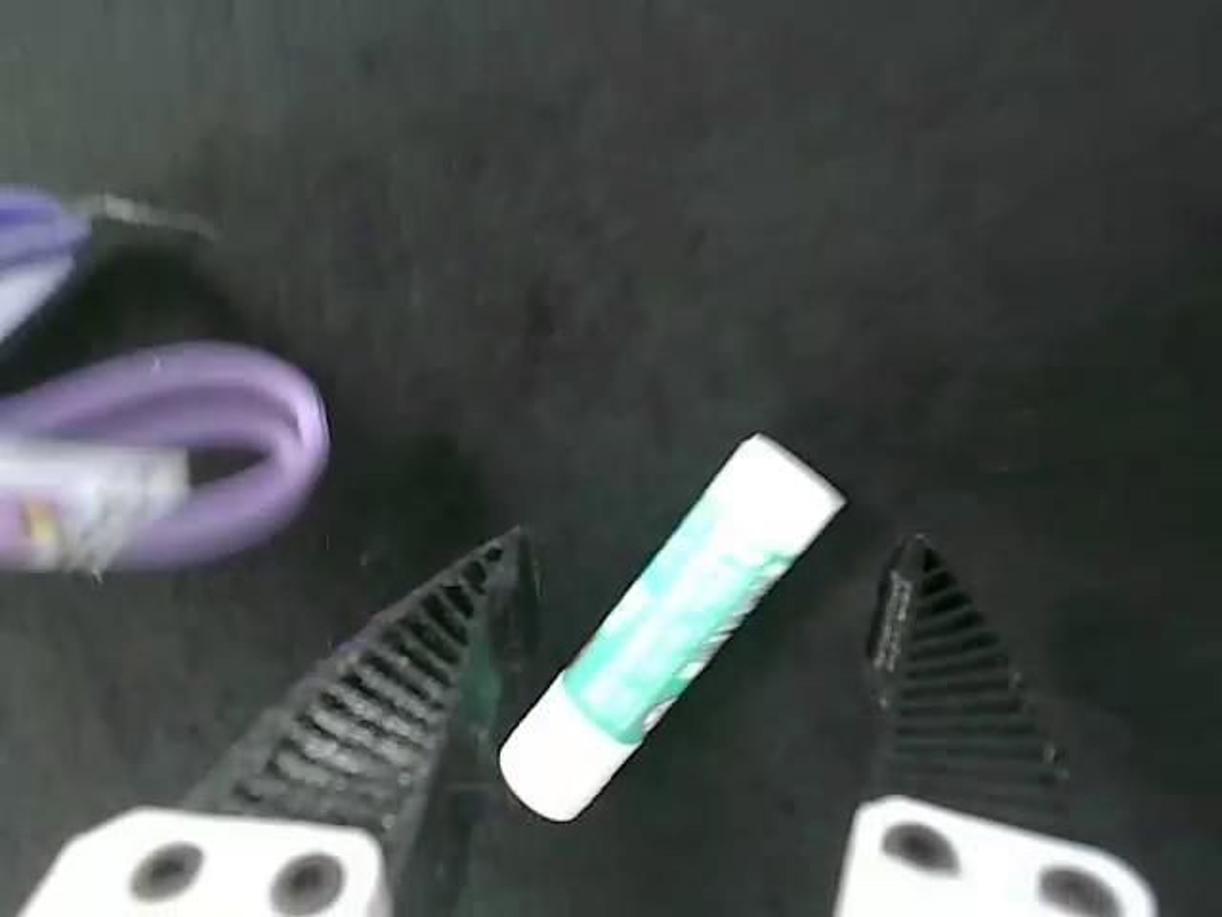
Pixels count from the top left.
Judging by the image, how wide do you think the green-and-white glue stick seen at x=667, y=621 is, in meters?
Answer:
0.019
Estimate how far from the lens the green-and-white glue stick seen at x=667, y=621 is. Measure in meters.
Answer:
0.158
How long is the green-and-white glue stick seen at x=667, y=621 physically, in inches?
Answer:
3.2
